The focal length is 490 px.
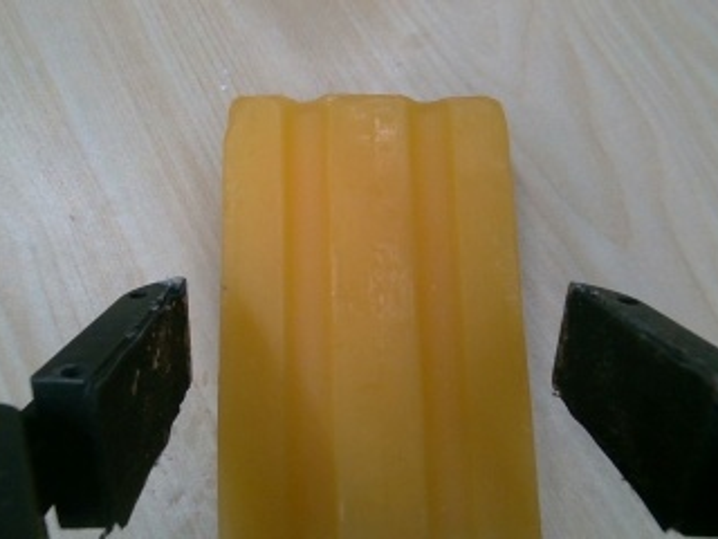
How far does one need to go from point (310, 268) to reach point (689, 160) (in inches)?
5.20

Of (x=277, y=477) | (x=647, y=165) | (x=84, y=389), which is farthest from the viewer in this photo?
(x=647, y=165)

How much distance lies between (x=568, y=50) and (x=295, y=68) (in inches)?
3.56

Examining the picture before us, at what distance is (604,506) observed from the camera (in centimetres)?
14.4

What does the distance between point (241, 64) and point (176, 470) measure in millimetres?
123

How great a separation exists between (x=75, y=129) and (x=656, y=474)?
0.540 ft

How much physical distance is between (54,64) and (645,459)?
0.592 feet

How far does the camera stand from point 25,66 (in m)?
0.14

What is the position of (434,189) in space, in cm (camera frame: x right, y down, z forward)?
(1.8, -1.9, 12.0)

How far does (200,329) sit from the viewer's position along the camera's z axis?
13.8 centimetres

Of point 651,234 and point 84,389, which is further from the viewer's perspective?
point 651,234

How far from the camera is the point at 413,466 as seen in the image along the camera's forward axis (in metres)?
0.11

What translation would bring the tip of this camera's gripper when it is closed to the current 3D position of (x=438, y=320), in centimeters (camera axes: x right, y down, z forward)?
(1.8, 0.5, 0.3)

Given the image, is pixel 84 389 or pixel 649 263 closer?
pixel 84 389

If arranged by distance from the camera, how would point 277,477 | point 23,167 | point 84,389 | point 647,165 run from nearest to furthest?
1. point 84,389
2. point 277,477
3. point 23,167
4. point 647,165

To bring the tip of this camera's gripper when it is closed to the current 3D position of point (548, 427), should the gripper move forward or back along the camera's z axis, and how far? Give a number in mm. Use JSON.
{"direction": "forward", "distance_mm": 33}

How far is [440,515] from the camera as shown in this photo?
0.359ft

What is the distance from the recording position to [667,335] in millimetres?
76

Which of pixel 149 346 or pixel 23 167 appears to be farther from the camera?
pixel 23 167

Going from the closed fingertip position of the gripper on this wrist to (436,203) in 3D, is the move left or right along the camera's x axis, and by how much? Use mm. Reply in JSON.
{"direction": "right", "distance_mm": 18}

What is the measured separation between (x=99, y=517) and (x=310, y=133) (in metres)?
0.09

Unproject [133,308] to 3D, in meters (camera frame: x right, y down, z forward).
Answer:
(-0.037, 0.007, 0.078)

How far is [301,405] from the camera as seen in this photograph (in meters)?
0.11

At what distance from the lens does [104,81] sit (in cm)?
14.6

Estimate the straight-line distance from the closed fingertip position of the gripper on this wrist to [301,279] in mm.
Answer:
15

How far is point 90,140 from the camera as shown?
14.3 cm

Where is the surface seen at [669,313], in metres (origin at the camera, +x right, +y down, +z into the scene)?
(0.094, 0.013, 0.155)
